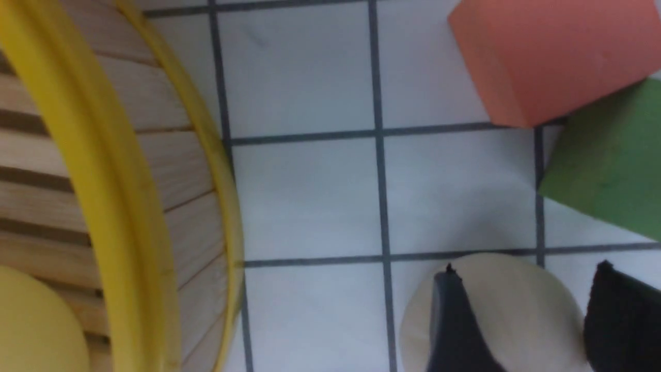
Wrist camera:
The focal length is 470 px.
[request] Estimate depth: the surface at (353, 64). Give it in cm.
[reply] 14.5
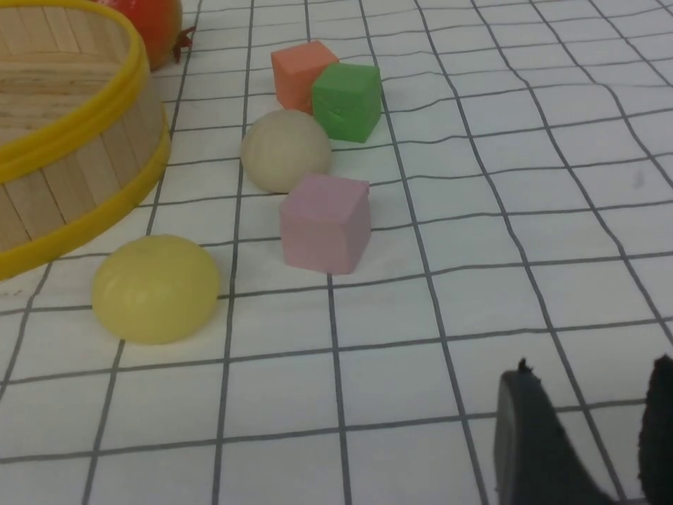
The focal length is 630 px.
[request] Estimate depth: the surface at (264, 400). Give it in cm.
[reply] 25.7
